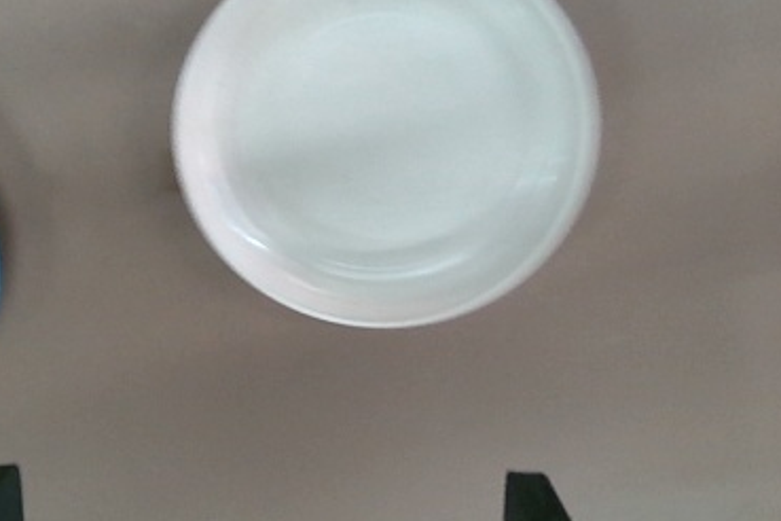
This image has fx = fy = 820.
Prompt: How far past the fingertips, in the pointing direction, is the white plate at (x=384, y=123)? Answer in a sentence.
Response: The white plate at (x=384, y=123) lies ahead of the gripper tips, along the gripper axis, by 25 cm.

Prompt: Align with the white plate at (x=384, y=123): left or right? Answer in a sentence.
Response: With respect to the fingers, the white plate at (x=384, y=123) is located on the right.

Prompt: In the gripper's own coordinates, how far up or down is the white plate at (x=384, y=123) from its approach axis? Answer in a sentence.
Response: The gripper's vertical error to the white plate at (x=384, y=123), expressed in its own frame, is 6 cm up.

